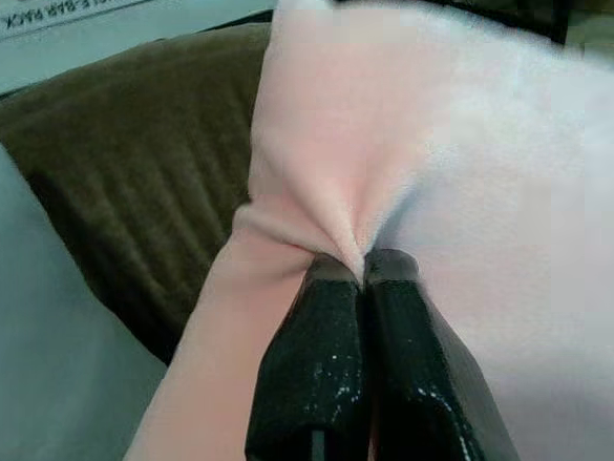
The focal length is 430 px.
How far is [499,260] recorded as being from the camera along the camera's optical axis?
0.103 m

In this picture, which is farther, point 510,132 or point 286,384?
point 510,132

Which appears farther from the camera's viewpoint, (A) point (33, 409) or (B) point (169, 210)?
(B) point (169, 210)

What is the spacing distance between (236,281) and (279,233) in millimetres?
22

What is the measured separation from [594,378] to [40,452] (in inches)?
12.90

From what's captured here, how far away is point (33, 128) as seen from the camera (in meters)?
0.442

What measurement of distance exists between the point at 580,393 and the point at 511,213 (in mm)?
43

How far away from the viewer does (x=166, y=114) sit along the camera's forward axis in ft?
1.541

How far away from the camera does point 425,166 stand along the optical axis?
10.2 cm

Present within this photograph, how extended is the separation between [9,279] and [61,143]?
0.189 m

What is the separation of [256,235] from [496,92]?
78mm

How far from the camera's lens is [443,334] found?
0.065m

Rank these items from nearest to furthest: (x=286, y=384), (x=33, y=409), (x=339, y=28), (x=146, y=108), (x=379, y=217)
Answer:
(x=286, y=384) < (x=379, y=217) < (x=339, y=28) < (x=33, y=409) < (x=146, y=108)

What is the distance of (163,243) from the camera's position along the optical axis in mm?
484

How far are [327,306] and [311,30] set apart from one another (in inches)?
3.83

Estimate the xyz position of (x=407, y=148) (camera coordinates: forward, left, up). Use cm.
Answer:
(10.4, -2.5, 2.0)

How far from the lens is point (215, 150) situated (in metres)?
0.482

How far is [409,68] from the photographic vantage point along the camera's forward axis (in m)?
0.120

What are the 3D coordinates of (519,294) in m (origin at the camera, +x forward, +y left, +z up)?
(0.100, -0.051, -0.015)

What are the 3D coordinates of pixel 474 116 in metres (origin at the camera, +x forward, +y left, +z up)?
(0.111, -0.044, 0.030)

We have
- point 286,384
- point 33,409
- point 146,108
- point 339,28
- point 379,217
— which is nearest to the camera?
point 286,384

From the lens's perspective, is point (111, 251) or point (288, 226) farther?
point (111, 251)

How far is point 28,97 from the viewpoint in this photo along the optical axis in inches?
17.74
